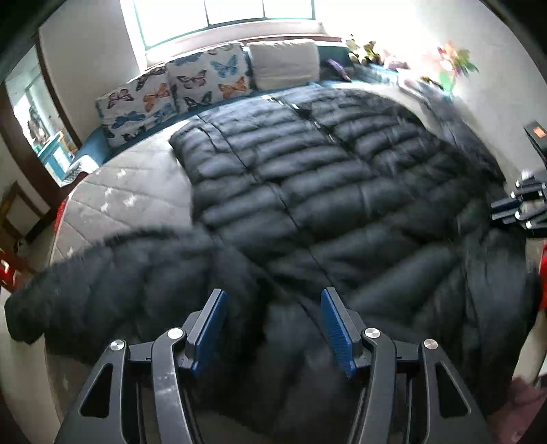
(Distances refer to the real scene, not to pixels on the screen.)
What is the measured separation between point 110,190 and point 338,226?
18.42 inches

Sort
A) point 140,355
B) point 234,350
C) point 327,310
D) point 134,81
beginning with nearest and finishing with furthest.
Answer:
point 140,355 < point 327,310 < point 234,350 < point 134,81

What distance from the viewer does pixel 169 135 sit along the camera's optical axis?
17.85 inches

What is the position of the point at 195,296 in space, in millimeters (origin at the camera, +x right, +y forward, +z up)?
(-60, 150, -44)

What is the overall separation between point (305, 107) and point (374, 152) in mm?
185

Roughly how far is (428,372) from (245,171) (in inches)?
10.70

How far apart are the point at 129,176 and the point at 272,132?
0.328 m

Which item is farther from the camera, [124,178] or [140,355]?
[124,178]

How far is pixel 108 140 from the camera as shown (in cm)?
129.5

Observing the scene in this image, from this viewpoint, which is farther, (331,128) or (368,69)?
(368,69)

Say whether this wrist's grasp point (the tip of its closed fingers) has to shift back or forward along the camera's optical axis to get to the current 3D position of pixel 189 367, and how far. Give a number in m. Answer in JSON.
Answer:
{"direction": "back", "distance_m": 0.071}

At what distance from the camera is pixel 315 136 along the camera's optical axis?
30.3 cm

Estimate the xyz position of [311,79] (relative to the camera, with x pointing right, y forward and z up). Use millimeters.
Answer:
(360, 1561, 1510)

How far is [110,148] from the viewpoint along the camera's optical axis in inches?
53.14

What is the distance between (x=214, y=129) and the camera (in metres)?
0.338

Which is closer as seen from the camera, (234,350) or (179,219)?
(234,350)

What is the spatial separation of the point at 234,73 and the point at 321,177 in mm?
1818

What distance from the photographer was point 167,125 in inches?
55.02

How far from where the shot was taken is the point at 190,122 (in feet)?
1.284

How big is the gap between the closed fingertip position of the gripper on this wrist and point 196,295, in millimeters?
63

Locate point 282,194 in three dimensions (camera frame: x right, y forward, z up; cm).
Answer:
(1.0, 23.7, 5.0)

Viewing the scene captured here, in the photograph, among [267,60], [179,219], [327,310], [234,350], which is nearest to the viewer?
[327,310]

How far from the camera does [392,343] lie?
0.063 metres

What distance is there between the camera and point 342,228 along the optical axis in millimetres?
211

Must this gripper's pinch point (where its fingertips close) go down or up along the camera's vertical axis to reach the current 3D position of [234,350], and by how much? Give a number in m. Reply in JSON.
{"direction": "down", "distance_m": 0.046}

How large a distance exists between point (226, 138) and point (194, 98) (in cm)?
163.2

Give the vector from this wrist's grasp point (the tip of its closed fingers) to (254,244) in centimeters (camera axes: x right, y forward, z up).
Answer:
(-1.8, 7.4, 2.9)
